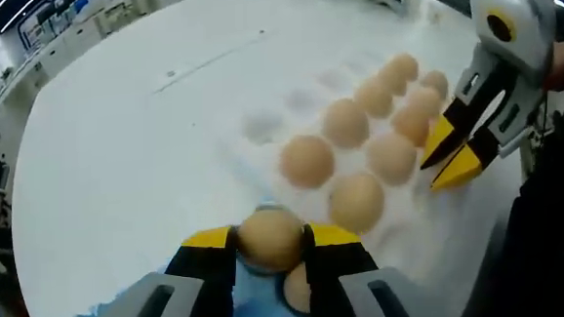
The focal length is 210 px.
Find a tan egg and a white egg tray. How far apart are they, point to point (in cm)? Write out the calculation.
Tan egg: at (305, 164), depth ≈ 14.6 cm
White egg tray: at (414, 225), depth ≈ 11.6 cm
Difference across the image ≈ 9.8 cm
Depth difference = 14.6 − 11.6 = 3.0 cm
Straight-line distance = √(difference across the image² + depth difference²) = √(9.8² + 3.0²) = 10.2 cm
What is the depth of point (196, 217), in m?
0.169
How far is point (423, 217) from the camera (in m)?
0.118
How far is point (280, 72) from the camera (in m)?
0.298
